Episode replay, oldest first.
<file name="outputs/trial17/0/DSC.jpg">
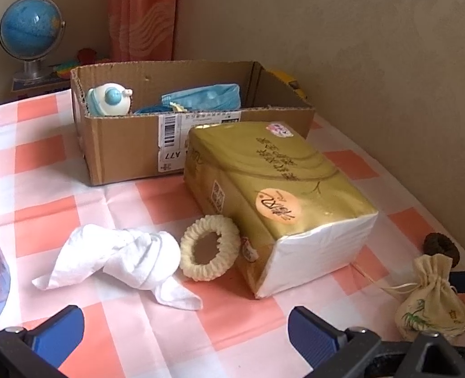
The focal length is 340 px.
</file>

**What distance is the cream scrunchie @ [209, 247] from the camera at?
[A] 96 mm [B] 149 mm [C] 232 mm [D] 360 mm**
C

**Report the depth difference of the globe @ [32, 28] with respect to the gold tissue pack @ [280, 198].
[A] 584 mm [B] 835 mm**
A

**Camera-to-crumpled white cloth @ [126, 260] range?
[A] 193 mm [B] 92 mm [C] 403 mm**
A

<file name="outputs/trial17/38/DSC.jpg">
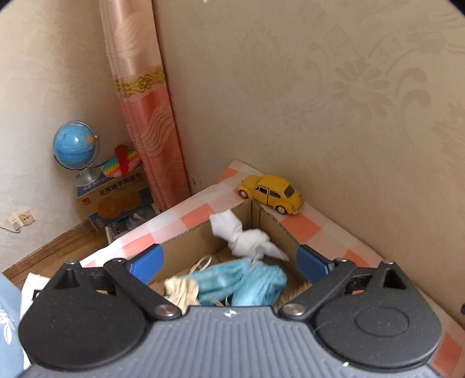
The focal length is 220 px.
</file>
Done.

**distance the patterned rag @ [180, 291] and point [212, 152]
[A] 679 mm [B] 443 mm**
B

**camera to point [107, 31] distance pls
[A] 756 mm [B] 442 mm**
B

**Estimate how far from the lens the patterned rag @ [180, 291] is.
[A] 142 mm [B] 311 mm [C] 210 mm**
C

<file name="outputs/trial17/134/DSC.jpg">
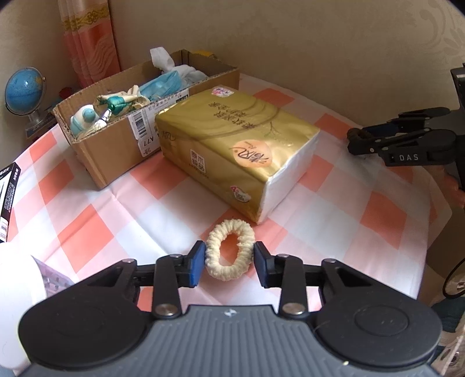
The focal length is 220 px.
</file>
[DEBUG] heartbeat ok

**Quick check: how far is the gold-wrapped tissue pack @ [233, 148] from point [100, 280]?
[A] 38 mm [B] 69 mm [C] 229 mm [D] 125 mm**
D

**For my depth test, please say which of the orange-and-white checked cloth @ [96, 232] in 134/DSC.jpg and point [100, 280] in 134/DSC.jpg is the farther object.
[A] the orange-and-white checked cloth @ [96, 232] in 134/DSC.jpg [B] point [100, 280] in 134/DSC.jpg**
A

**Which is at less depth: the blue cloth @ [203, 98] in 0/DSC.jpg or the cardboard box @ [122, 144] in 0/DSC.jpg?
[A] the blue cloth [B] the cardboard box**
B

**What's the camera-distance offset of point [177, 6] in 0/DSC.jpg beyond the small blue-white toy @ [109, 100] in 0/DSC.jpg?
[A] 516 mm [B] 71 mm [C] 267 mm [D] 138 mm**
A

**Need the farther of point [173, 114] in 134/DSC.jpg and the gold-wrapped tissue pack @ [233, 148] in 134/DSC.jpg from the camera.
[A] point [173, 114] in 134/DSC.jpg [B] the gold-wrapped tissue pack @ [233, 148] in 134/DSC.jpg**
A

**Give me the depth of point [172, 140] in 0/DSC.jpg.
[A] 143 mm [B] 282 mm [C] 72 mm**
B

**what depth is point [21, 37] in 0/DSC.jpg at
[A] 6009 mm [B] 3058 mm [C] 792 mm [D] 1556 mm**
C

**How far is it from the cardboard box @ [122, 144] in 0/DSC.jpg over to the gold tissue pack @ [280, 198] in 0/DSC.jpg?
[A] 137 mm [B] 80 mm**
A

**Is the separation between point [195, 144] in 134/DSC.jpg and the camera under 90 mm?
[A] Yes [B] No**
B

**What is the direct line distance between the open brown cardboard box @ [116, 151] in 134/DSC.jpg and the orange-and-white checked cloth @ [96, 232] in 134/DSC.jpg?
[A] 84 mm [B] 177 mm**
A

